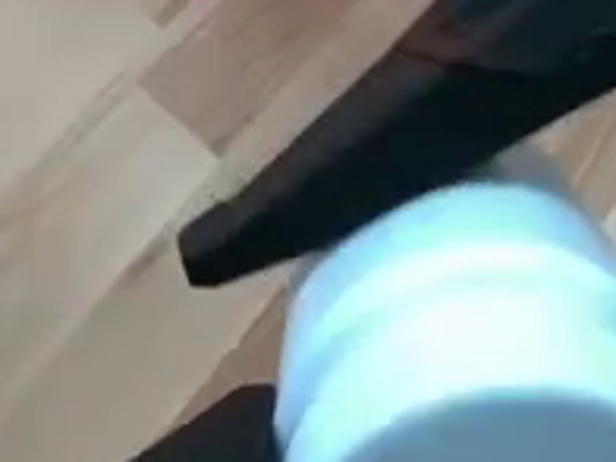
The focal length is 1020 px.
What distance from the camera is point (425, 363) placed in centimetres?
7.6

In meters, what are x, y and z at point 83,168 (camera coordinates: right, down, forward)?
(-0.072, -0.020, 0.342)

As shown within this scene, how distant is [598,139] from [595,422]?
1.185 ft

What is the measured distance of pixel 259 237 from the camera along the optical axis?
0.109 meters

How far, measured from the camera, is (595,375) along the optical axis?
7.3 centimetres

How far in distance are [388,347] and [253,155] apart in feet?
0.934

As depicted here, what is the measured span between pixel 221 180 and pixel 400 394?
0.287m

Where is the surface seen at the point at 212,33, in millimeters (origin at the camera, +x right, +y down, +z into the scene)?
(-32, -69, 364)

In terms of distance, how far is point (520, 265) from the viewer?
0.287 ft

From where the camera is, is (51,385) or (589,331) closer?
(589,331)

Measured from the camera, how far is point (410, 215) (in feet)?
0.340

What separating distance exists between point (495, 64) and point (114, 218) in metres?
0.254

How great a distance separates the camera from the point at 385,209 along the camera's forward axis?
0.352ft

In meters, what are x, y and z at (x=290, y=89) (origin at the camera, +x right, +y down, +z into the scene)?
(-0.005, -0.051, 0.371)

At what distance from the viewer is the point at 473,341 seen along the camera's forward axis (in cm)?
7.7

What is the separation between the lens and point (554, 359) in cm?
7.4

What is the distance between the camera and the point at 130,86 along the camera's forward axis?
0.351m

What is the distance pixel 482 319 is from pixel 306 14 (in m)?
0.310
